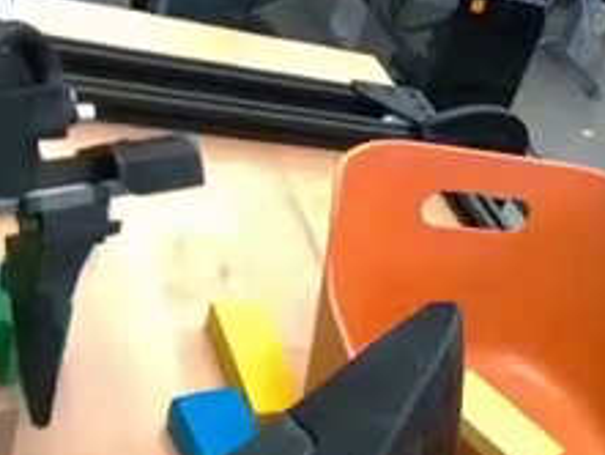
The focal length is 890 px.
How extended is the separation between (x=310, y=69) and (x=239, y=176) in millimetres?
175

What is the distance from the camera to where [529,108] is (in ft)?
9.540

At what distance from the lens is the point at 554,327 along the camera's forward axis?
1.500 feet

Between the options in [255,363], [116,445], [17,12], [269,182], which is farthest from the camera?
[17,12]

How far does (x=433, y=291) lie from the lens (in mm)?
448

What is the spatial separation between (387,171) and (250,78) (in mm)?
252

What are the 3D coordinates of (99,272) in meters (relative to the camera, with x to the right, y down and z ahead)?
(-0.094, 0.021, 0.463)

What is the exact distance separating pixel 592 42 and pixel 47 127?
3654 mm

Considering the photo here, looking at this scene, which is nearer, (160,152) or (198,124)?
(160,152)

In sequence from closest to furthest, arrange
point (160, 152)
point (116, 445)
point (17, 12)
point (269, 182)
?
1. point (160, 152)
2. point (116, 445)
3. point (269, 182)
4. point (17, 12)

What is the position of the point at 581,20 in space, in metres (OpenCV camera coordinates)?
(1.107, -0.827, 3.369)

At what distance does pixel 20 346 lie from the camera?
0.350 metres

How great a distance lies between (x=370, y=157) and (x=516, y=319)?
0.124 m

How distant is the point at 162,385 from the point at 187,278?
7.8 cm

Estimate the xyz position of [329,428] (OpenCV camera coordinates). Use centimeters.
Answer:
(0.3, 1.6, 7.4)

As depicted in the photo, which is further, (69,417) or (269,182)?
(269,182)

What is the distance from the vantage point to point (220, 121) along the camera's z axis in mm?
601

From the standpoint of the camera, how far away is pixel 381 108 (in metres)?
0.665

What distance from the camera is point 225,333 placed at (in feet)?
1.400

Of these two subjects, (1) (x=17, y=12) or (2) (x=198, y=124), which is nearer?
(2) (x=198, y=124)

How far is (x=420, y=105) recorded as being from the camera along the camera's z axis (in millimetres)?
683

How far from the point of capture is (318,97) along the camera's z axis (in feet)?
2.162

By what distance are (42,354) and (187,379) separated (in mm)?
84
